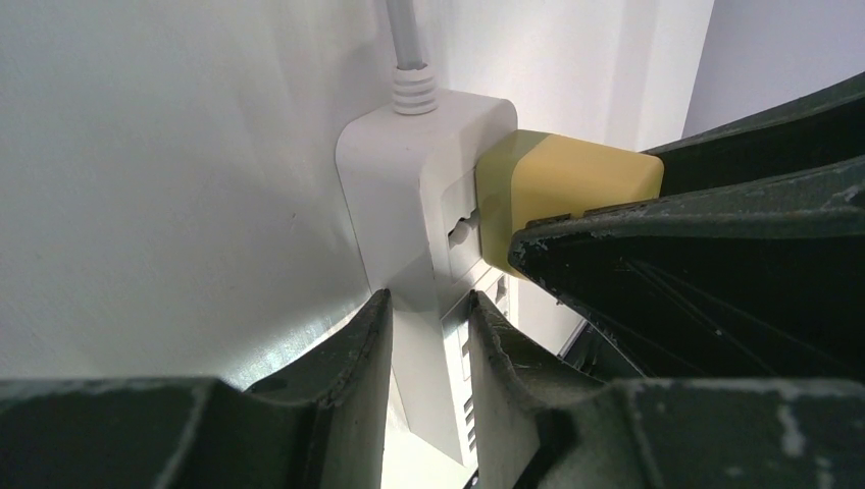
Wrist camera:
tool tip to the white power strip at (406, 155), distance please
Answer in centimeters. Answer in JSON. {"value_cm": 5.8}
